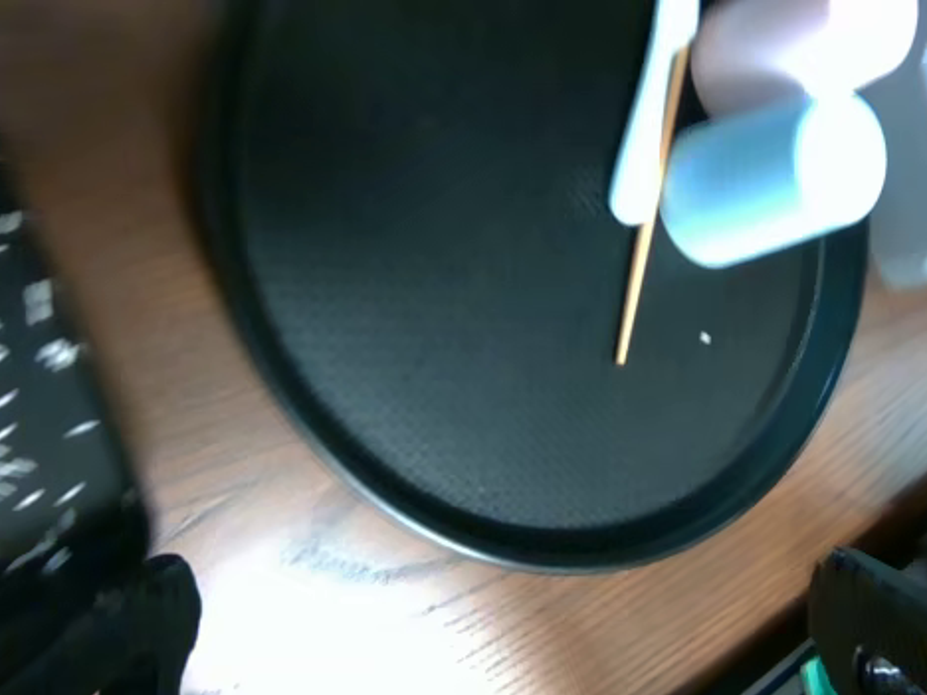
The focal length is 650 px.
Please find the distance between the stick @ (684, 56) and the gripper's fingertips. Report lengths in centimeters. 32.4 centimeters
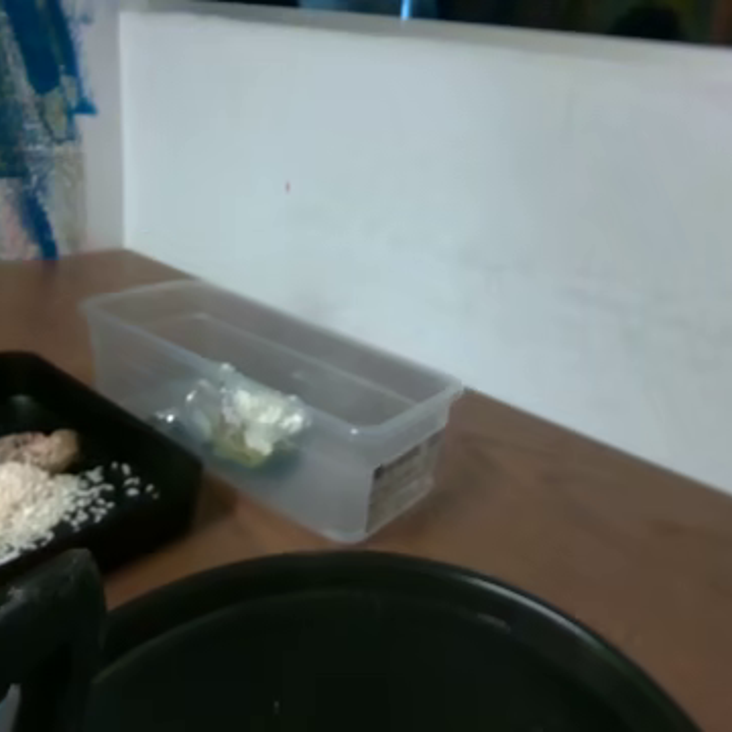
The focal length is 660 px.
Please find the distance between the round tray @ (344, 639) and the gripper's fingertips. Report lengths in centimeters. 31.9 centimeters
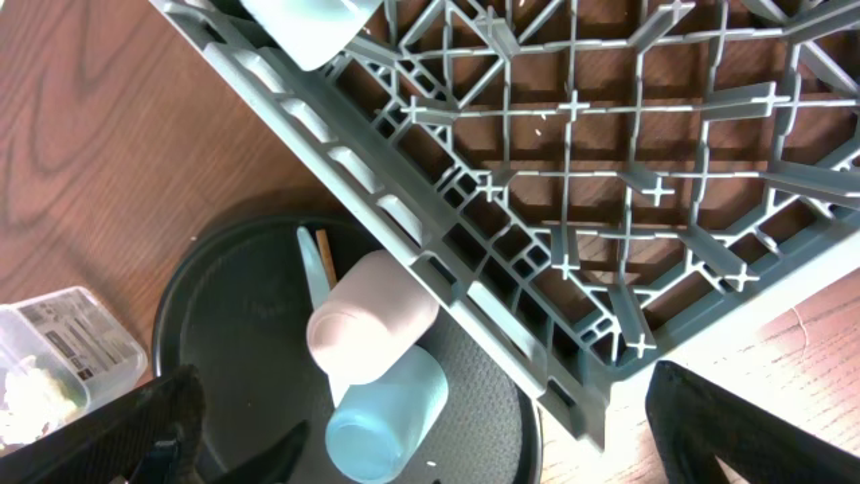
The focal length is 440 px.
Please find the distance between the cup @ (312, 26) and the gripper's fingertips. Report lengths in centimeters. 18.2 centimeters
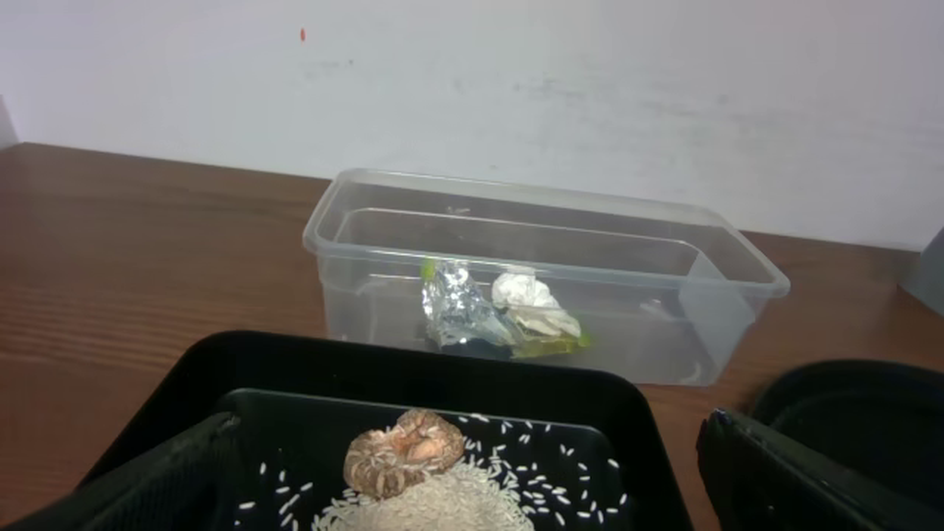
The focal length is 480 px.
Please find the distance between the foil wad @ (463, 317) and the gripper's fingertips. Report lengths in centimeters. 22.5 centimeters
